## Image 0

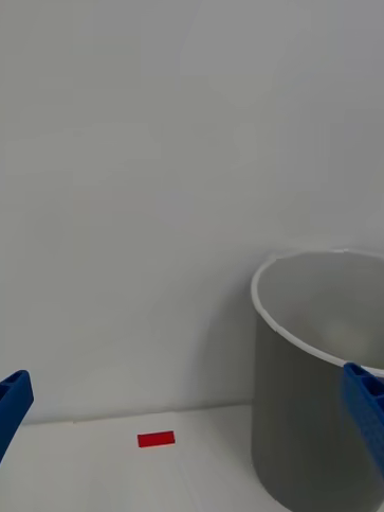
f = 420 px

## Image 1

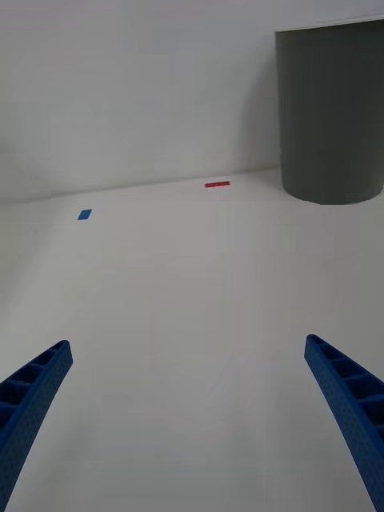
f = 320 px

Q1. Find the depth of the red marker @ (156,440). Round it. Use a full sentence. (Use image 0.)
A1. The distance between the camera and the red marker @ (156,440) comes out to 51 cm.

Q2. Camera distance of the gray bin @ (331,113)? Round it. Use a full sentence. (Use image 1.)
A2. The image puts the gray bin @ (331,113) at a depth of 40 cm.

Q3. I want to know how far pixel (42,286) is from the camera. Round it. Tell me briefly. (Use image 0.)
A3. Pixel (42,286) lies at roughly 44 cm from the camera.

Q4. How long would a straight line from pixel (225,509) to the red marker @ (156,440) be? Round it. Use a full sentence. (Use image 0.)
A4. The straight-line distance between pixel (225,509) and the red marker @ (156,440) is 12 cm.

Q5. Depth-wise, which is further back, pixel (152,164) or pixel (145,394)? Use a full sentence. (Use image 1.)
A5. Of the two, pixel (152,164) and pixel (145,394), the farther is pixel (152,164).

